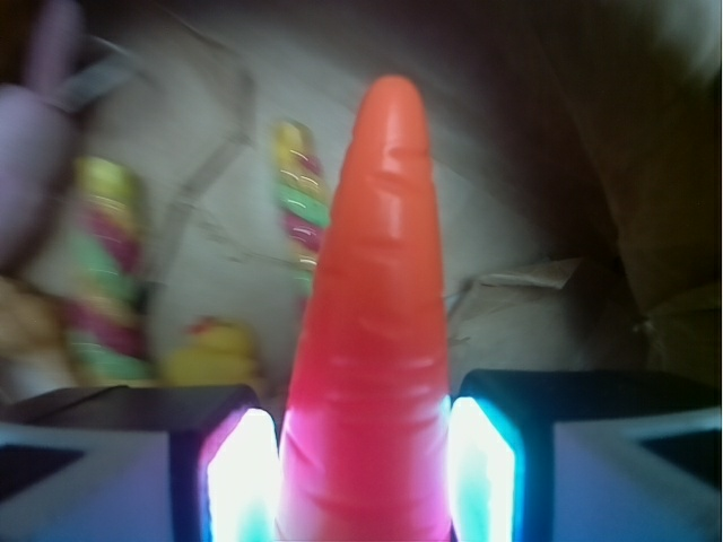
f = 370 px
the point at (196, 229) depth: 0.136 m
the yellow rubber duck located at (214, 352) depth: 0.123 m
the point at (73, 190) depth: 0.131 m
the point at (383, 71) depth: 0.129 m
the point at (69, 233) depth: 0.132 m
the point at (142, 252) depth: 0.129 m
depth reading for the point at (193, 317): 0.139 m
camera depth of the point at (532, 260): 0.145 m
